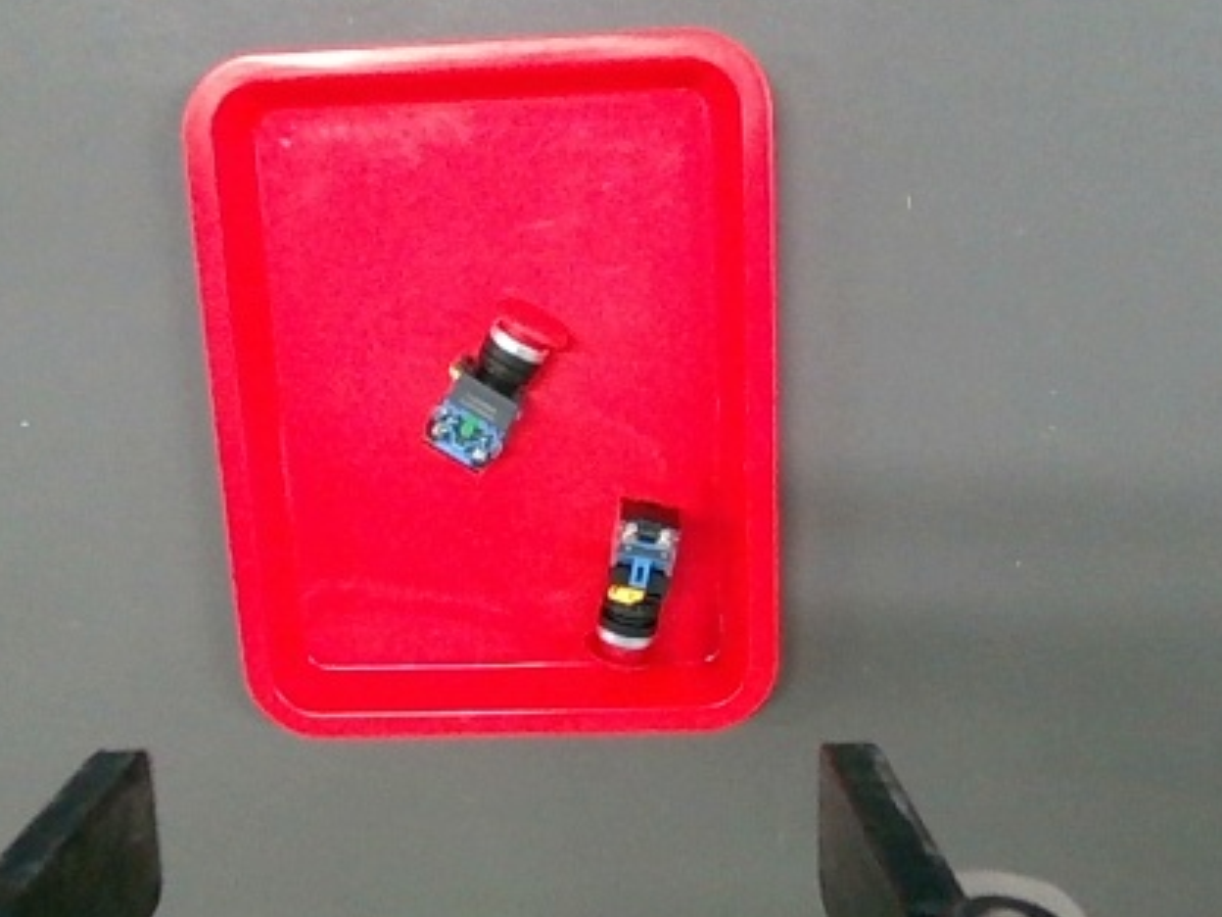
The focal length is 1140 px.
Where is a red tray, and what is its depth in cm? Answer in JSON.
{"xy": [389, 195], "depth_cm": 54.6}
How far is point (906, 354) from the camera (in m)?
0.55
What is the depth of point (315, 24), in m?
0.53
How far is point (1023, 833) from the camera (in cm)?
59.5
